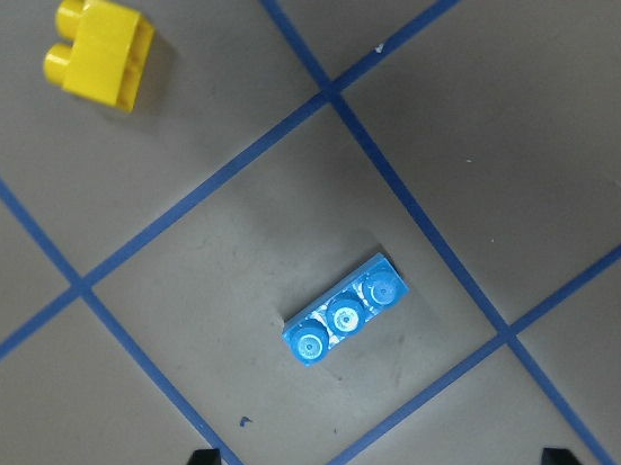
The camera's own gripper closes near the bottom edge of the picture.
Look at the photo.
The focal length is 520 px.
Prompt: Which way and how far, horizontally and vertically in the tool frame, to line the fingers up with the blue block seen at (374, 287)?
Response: To center the blue block seen at (374, 287) on the tool axis, the gripper moves 1.0 centimeters to the right and 2.2 centimeters up.

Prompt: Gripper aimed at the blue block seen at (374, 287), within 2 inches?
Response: yep

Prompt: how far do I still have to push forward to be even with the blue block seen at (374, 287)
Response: For the fingertips to be even with the blue block seen at (374, 287), the arm must advance 22.7 centimeters.

